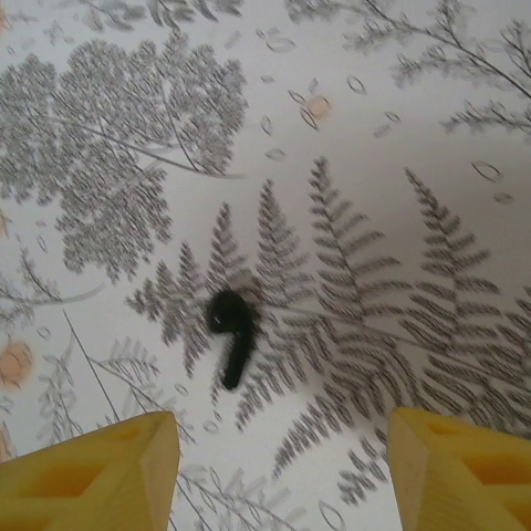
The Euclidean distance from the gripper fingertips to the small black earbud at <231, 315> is 5.3 centimetres.
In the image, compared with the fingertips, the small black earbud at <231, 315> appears higher.
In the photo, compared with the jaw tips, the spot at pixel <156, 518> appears lower.
